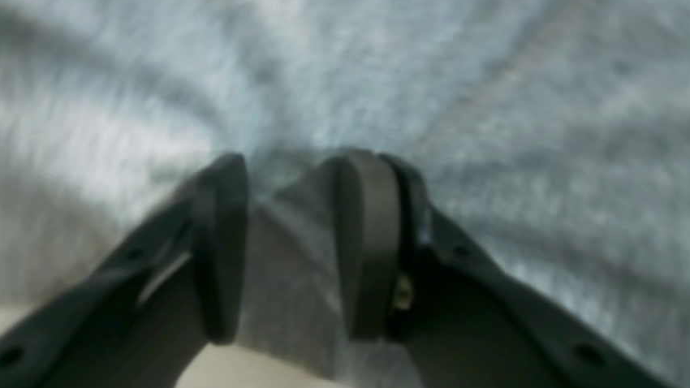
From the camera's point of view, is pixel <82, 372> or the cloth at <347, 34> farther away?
the cloth at <347, 34>

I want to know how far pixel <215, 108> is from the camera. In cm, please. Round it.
11 centimeters

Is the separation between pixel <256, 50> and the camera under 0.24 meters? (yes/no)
yes

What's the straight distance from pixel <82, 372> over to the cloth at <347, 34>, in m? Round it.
0.10 meters

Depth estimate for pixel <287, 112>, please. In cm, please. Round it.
12 centimeters

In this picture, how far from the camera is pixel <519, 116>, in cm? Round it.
12 centimeters

